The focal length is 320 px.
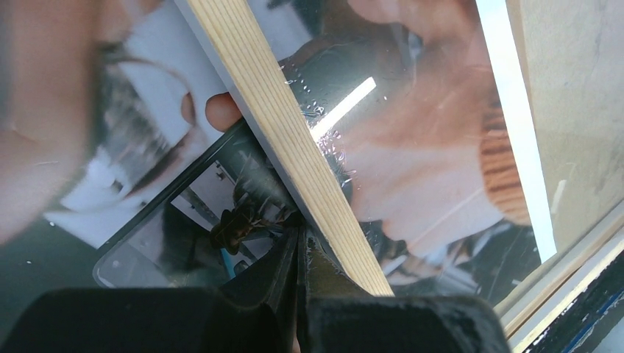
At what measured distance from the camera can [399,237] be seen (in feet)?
0.594

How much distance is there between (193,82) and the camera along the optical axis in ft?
0.373

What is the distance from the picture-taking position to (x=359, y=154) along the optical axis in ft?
0.502

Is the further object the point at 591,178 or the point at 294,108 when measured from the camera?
the point at 591,178

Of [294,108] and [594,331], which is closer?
[294,108]

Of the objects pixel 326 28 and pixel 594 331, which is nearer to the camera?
pixel 326 28

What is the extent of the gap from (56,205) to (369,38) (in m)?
0.135

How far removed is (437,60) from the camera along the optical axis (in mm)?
155

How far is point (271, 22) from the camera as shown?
11.8 cm

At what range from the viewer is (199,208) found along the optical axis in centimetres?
12.8

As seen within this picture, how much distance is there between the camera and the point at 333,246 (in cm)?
14.8

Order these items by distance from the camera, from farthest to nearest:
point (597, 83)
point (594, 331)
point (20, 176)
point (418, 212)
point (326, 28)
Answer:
point (594, 331) → point (597, 83) → point (418, 212) → point (326, 28) → point (20, 176)

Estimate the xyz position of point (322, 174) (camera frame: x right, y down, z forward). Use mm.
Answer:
(3, -2, 139)

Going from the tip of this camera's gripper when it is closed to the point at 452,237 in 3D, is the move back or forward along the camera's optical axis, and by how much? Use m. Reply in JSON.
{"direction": "forward", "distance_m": 0.052}

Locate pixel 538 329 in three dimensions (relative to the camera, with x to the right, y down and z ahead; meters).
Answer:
(0.192, 0.130, 0.271)

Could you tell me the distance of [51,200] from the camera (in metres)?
0.106

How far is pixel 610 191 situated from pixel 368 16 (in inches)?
11.68

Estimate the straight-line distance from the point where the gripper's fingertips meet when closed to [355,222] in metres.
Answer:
0.028

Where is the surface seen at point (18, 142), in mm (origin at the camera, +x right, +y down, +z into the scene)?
(-93, -12, 98)

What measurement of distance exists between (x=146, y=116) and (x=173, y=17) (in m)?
0.035

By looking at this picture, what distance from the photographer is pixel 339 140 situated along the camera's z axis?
0.146m

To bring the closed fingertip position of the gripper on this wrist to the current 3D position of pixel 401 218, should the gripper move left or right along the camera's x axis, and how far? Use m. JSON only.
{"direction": "right", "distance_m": 0.055}

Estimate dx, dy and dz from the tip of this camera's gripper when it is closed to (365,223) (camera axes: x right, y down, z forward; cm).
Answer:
(3.3, -0.2, 1.9)

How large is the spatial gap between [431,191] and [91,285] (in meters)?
0.168

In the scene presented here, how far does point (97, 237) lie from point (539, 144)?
26.0 cm

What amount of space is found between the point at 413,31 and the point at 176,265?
0.146 metres

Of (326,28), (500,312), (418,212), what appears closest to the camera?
(326,28)
